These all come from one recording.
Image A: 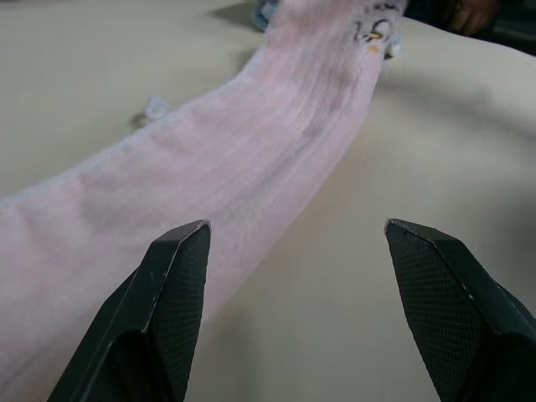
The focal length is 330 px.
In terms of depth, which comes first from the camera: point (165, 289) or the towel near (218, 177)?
point (165, 289)
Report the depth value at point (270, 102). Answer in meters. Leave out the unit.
0.271
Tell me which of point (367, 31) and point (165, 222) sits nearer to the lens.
point (165, 222)
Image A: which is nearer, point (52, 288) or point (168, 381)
point (168, 381)
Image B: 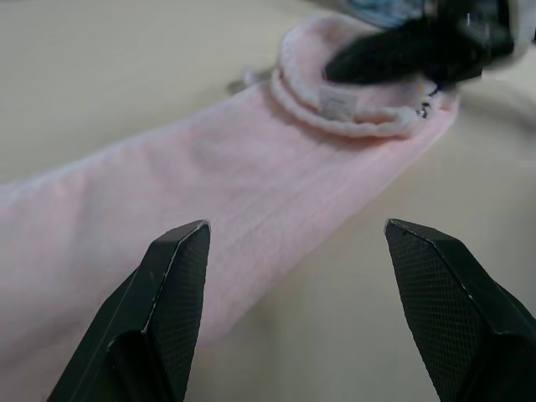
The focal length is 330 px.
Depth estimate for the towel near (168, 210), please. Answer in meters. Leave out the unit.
0.156
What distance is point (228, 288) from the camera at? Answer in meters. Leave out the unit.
0.132
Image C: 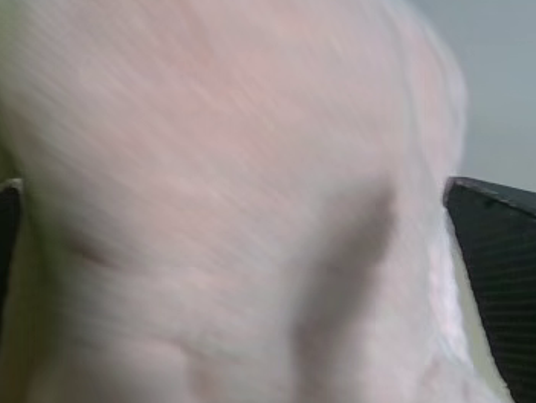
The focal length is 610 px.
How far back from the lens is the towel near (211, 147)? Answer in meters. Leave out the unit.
0.092
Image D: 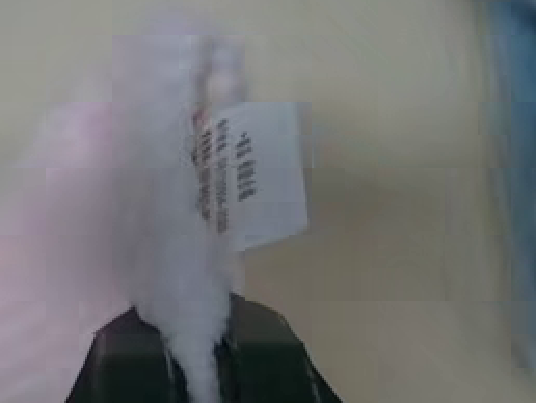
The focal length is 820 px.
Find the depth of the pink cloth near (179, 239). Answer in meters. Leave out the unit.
0.092
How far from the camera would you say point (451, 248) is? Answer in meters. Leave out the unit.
0.203
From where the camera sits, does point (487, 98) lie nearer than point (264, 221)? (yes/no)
No.
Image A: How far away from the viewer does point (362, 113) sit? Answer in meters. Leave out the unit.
0.273
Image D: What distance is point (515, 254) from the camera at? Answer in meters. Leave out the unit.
0.201
